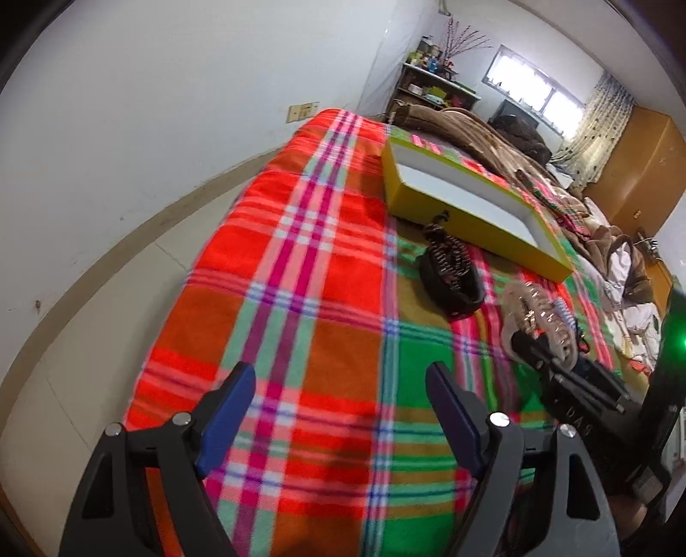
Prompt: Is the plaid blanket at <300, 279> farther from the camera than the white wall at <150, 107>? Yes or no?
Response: No.

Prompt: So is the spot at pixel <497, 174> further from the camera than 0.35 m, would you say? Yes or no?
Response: Yes.

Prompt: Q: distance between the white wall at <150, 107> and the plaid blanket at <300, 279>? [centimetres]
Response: 71.4 cm.

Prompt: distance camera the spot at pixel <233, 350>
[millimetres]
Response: 125 mm.

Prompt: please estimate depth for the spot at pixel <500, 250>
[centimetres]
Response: 24.5 cm.

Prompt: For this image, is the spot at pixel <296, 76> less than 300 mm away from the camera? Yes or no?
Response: No.

